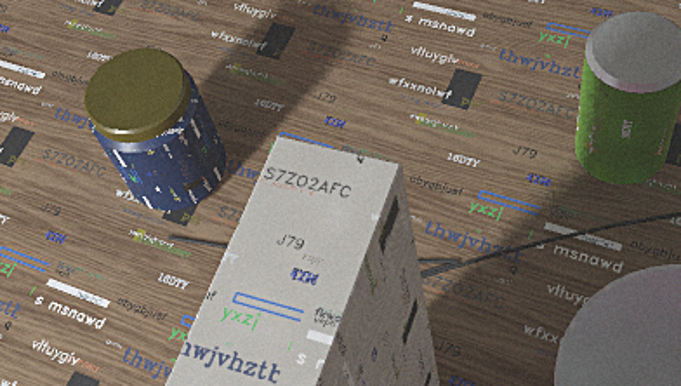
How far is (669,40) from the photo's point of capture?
61.6 cm

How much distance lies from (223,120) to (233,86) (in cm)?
3.5

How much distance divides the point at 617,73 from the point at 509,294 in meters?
0.170

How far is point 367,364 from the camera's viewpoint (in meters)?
0.429

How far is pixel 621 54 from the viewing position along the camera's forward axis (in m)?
0.616

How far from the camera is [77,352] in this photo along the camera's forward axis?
70.3 cm

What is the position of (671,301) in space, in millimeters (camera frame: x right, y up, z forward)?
(211, -69, 623)

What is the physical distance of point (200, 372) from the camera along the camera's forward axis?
0.369 metres

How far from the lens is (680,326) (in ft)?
2.064

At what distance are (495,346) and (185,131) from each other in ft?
0.854

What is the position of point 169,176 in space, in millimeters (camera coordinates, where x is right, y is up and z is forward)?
(-124, 12, 705)

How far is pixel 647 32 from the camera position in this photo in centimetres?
62.2

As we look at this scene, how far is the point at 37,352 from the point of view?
2.321 feet

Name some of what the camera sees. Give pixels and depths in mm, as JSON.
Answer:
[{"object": "jar", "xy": [155, 129], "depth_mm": 662}, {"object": "can", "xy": [631, 96], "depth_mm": 610}]
